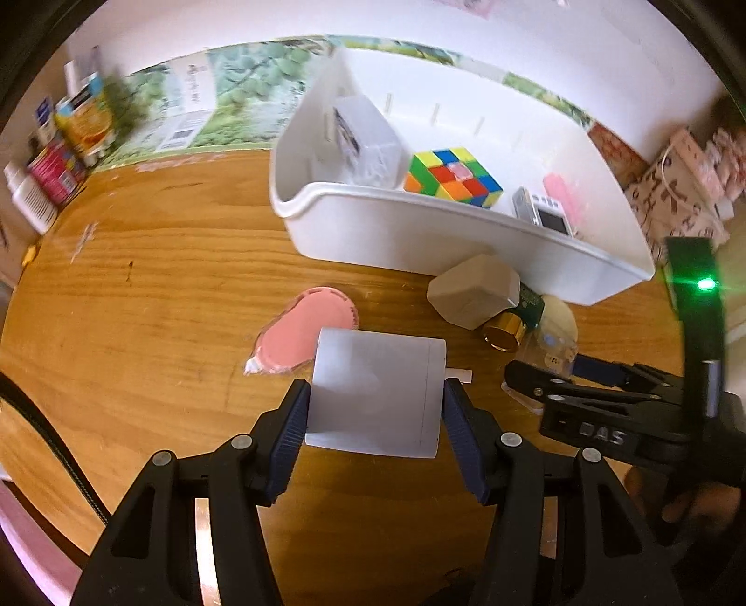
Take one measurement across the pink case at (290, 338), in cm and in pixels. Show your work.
Real span: about 8.2 cm
Edges: (244, 371), (348, 297)
Span in pixels = sqrt((348 - 244)^2 + (371 - 297)^2) = 128 px
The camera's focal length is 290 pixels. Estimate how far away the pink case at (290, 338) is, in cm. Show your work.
Depth = focal length * real span / span in pixels = 290 * 8.2 / 128 = 18.6 cm
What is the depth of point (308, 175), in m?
0.21
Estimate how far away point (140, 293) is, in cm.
17.9
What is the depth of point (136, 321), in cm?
17.0
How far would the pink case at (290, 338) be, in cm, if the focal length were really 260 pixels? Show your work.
Depth = focal length * real span / span in pixels = 260 * 8.2 / 128 = 16.7 cm
